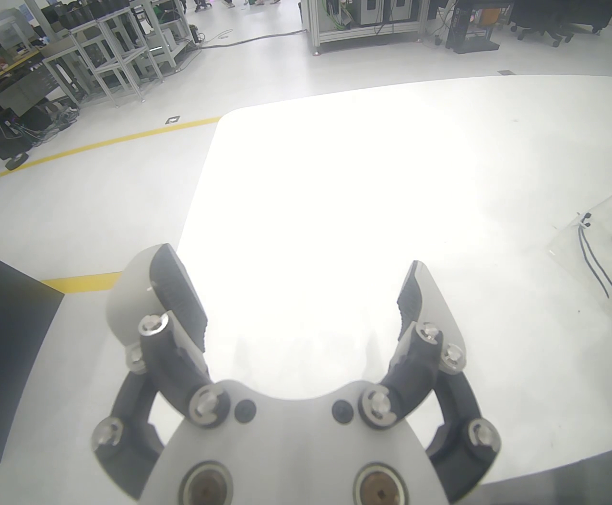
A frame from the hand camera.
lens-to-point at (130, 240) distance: 1266 millimeters
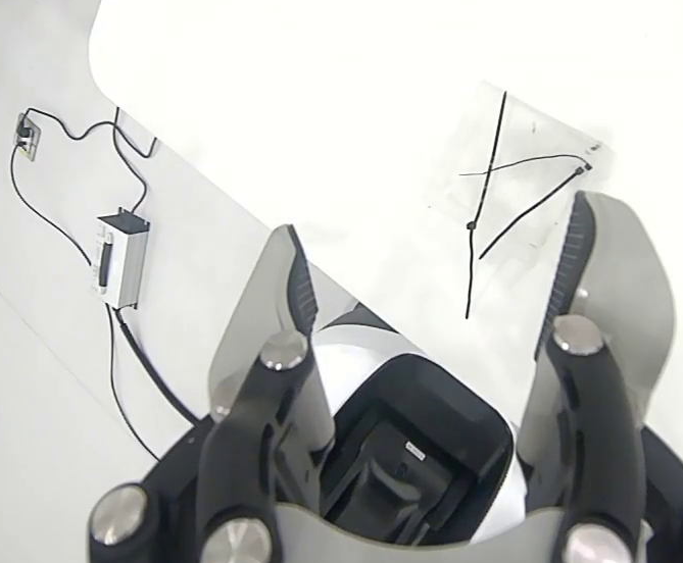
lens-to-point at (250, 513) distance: 72 millimeters
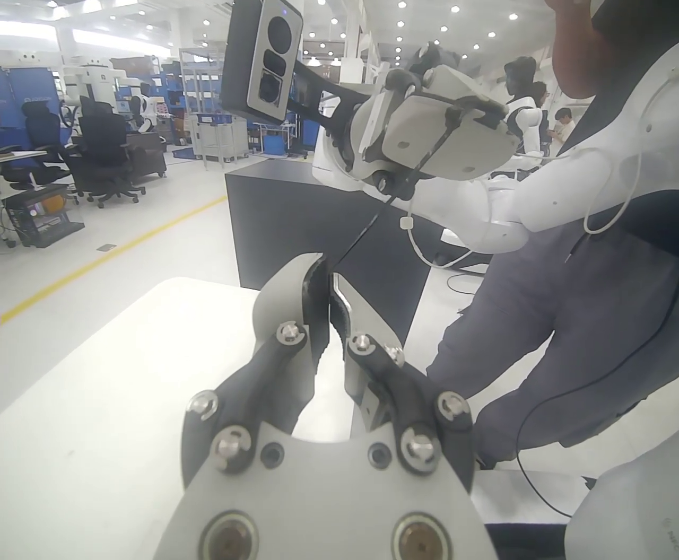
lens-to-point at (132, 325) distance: 574 millimeters
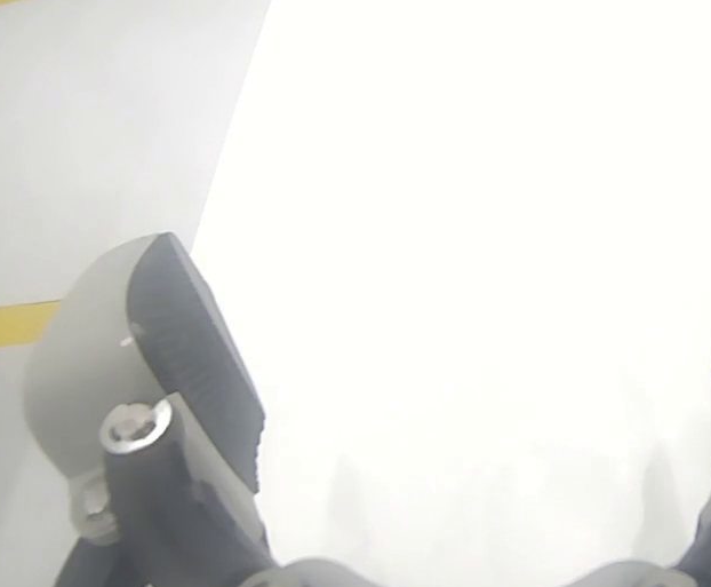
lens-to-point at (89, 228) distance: 1465 millimeters
